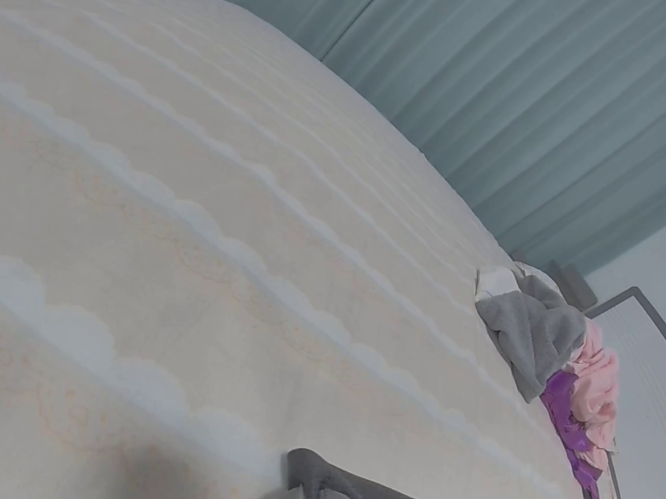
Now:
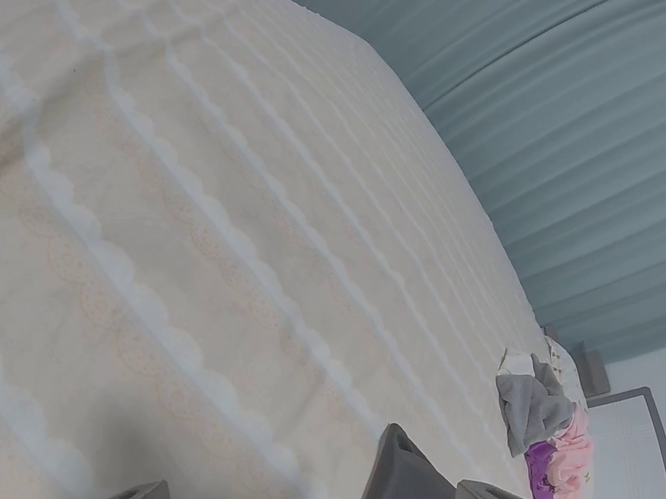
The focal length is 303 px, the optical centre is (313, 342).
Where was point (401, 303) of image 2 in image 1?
[269, 201]
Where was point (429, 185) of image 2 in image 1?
[324, 102]
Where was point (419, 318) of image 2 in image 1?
[315, 223]
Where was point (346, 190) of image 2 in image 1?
[155, 82]
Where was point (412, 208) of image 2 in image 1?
[294, 112]
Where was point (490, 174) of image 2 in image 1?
[409, 108]
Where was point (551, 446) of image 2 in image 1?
[570, 374]
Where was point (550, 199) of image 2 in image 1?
[479, 117]
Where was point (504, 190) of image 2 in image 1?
[428, 121]
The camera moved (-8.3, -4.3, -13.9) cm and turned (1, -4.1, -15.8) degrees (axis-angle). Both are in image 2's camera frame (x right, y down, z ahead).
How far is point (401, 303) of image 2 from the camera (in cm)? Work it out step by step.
Same point in image 1: (269, 201)
Lens distortion: too large to triangulate
Depth ≈ 31.2 cm
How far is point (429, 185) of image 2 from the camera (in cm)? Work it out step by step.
Same point in image 1: (324, 102)
Lens distortion: too large to triangulate
Depth ≈ 55.8 cm
